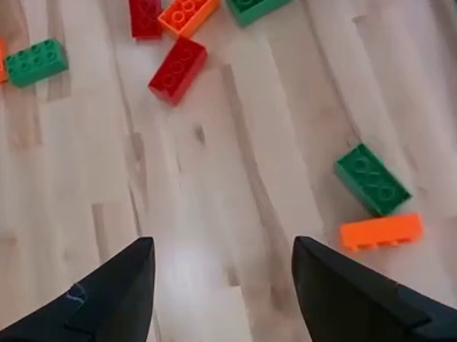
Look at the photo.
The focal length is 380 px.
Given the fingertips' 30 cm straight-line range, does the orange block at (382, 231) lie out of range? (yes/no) no
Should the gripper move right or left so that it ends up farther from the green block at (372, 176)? left
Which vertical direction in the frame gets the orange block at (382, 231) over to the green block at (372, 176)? up
